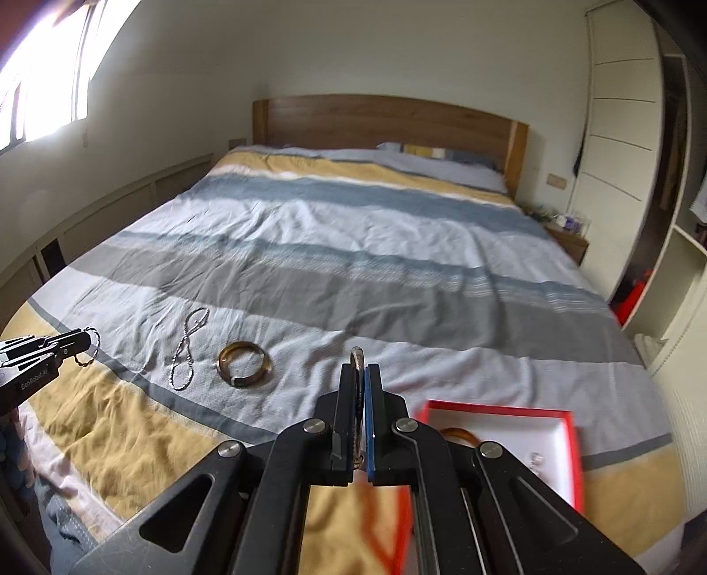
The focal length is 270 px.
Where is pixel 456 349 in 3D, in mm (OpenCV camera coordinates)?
(146, 72, 389)

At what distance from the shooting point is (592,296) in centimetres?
52.5

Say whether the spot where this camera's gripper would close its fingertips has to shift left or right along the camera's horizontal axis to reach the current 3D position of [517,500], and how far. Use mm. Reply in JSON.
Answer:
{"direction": "right", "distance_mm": 41}

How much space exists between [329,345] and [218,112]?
2193mm

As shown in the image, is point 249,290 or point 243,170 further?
point 243,170

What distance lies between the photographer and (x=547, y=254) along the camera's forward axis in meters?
0.708

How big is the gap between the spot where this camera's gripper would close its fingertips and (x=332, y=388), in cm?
22.6

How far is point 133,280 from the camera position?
47.7cm

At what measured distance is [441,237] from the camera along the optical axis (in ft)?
2.344

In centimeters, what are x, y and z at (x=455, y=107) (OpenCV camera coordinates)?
(59.1, -119.8, 129.2)

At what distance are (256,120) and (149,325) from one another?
5.894ft

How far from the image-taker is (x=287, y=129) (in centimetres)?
155.7

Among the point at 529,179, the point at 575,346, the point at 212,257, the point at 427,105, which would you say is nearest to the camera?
the point at 575,346

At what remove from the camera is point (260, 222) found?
747 mm

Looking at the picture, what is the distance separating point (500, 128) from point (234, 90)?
189.3 cm

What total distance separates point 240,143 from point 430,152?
1415mm

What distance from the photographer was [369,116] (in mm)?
1434

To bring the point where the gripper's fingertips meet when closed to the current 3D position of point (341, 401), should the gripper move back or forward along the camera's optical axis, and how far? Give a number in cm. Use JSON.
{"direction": "back", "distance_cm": 3.6}

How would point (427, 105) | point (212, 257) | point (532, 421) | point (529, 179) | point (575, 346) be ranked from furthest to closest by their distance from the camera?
point (529, 179)
point (427, 105)
point (212, 257)
point (575, 346)
point (532, 421)

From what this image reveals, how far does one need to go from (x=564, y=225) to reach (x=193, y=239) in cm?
193.2

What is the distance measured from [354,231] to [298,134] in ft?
4.354

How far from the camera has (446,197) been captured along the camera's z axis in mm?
1090

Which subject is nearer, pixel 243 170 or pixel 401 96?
pixel 243 170

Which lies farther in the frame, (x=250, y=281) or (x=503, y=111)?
(x=503, y=111)

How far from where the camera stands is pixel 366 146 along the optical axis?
154.3cm

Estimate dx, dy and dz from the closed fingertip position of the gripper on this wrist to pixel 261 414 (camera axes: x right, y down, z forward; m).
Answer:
(-0.121, 0.101, 0.170)

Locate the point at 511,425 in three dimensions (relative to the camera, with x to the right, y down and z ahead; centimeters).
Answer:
(19.6, 15.9, 28.6)
